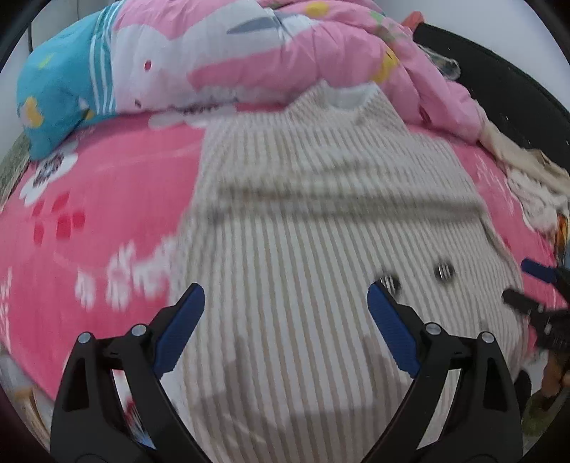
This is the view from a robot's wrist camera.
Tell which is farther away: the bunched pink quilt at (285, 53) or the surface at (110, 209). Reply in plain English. Farther: the bunched pink quilt at (285, 53)
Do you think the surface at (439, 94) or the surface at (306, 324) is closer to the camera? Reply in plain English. The closer one is the surface at (306, 324).
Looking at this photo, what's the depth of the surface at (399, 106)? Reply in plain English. 37.8 centimetres.
